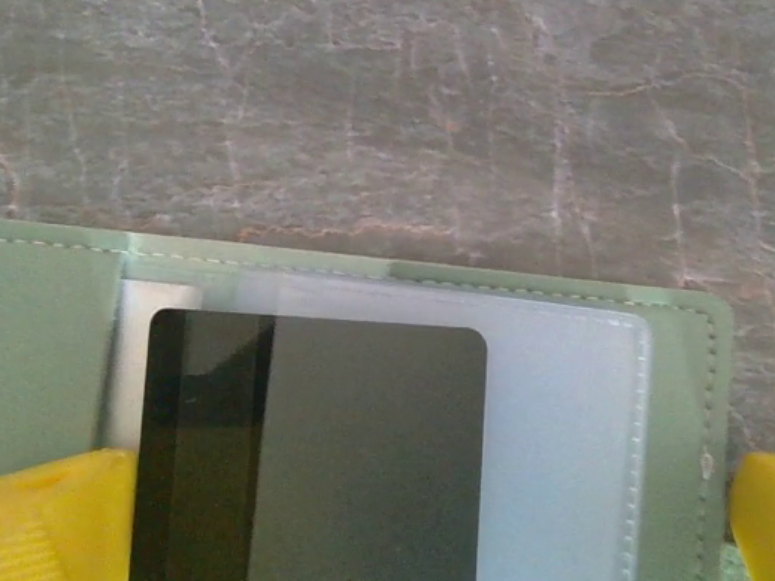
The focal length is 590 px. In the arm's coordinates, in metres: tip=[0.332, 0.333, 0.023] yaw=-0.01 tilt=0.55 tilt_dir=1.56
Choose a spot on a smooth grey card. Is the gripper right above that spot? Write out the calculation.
Smooth grey card: at (372, 430)
Spot straight below the gripper: (442, 482)
Error right in the image ≈ -0.011 m
Error up in the image ≈ 0.009 m
Image right, in the arm's axes = (cos(yaw), sin(yaw)) = (cos(-0.01), sin(-0.01)) = (1.000, -0.010)
Image up, in the arm's axes = (-sin(yaw), cos(yaw)) = (0.010, 1.000)
Move = error right × image right + error up × image up = -0.011 × (1.000, -0.010) + 0.009 × (0.010, 1.000) = (-0.011, 0.009) m
New position = tip + move = (0.332, 0.333) + (-0.011, 0.009) = (0.321, 0.342) m
Distance to move = √((-0.011)² + 0.009²) = 0.014 m
Lined up (within 0.02 m)? 0.014 < 0.02, so yes
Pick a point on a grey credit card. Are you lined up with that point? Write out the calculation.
Grey credit card: at (309, 483)
Spot straight below the gripper: (442, 482)
Error right in the image ≈ -0.020 m
Error up in the image ≈ 0.002 m
Image right, in the arm's axes = (cos(yaw), sin(yaw)) = (cos(-0.01), sin(-0.01)) = (1.000, -0.010)
Image up, in the arm's axes = (-sin(yaw), cos(yaw)) = (0.010, 1.000)
Move = error right × image right + error up × image up = -0.020 × (1.000, -0.010) + 0.002 × (0.010, 1.000) = (-0.020, 0.002) m
New position = tip + move = (0.332, 0.333) + (-0.020, 0.002) = (0.312, 0.335) m
Distance to move = √((-0.020)² + 0.002²) = 0.02010 m
Lined up (within 0.02 m)? 0.02010 ≥ 0.02, so no
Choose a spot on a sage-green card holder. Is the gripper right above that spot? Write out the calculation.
Sage-green card holder: at (602, 532)
Spot straight below the gripper: (442, 482)
Error right in the image ≈ 0.027 m
Error up in the image ≈ -0.010 m
Image right, in the arm's axes = (cos(yaw), sin(yaw)) = (cos(-0.01), sin(-0.01)) = (1.000, -0.010)
Image up, in the arm's axes = (-sin(yaw), cos(yaw)) = (0.010, 1.000)
Move = error right × image right + error up × image up = 0.027 × (1.000, -0.010) + (-0.010) × (0.010, 1.000) = (0.027, -0.010) m
New position = tip + move = (0.332, 0.333) + (0.027, -0.010) = (0.359, 0.323) m
Distance to move = √(0.027² + (-0.010)²) = 0.029 m
Lined up (within 0.02 m)? 0.029 ≥ 0.02, so no
